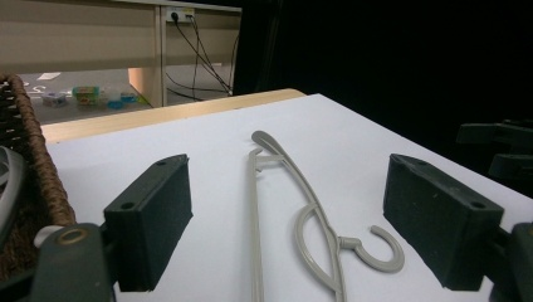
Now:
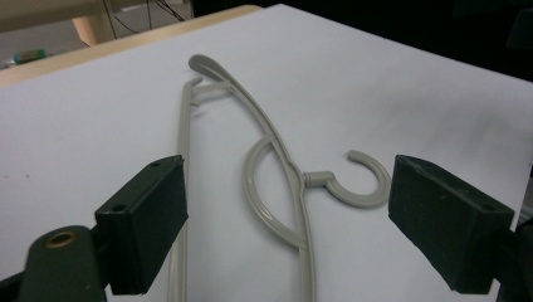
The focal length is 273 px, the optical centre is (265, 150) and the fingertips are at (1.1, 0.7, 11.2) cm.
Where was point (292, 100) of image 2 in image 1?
[329, 177]
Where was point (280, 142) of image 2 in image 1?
[322, 210]
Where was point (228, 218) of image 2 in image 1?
[283, 260]
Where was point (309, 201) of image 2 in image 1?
[342, 259]
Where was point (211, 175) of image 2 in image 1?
[270, 226]
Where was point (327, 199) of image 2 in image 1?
[355, 260]
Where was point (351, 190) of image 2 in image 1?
[373, 256]
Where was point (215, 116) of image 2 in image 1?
[271, 181]
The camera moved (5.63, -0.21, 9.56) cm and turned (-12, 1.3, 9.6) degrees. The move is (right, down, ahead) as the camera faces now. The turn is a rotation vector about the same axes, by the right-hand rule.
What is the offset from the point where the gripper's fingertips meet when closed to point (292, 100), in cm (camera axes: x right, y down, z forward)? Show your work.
Same point in image 1: (329, 177)
Lens distortion: small
With the camera's turn undone = (329, 177) rotated by (12, -1.3, -9.6) degrees = (322, 109)
Shift in x = 322 − 292 = 30 px
Pixels from centre = 322 − 265 = 57 px
Depth = (focal length × move right − pixels from centre × move ahead) / shift = (273 × 5.63 − 57 × 9.56) / 30 = (1536.99 − 544.92) / 30 = 992.07 / 30 = 33.1 cm
Right of the camera = (x − centre x) × depth / focal length = (292 − 265) × 33.1 / 273 = 3.3 cm
Down from the camera = (y − centre y) × depth / focal length = (100 − 150) × 33.1 / 273 = -6.1 cm
From the fingertips = (right, down, depth) − fingertips = (3.3, -6.1, 33.1) − (1.1, 0.7, 11.2) = (2.2, -6.8, 21.9) cm
Would the fingertips close on that exact spot? no
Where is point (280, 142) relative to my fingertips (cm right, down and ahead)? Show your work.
Same point in image 1: (322, 210)
Lens distortion: small
With the camera's turn undone = (322, 210) rotated by (12, -1.3, -9.6) degrees = (319, 142)
Shift in x = 319 − 280 = 39 px
Pixels from centre = 319 − 265 = 54 px
Depth = (focal length × move right − pixels from centre × move ahead) / shift = (273 × 5.63 − 54 × 9.56) / 39 = (1536.99 − 516.24) / 39 = 1020.75 / 39 = 26.2 cm
Right of the camera = (x − centre x) × depth / focal length = (280 − 265) × 26.2 / 273 = 1.4 cm
Down from the camera = (y − centre y) × depth / focal length = (142 − 150) × 26.2 / 273 = -0.8 cm
From the fingertips = (right, down, depth) − fingertips = (1.4, -0.8, 26.2) − (1.1, 0.7, 11.2) = (0.3, -1.5, 15.0) cm
Would the fingertips close on that exact spot? no
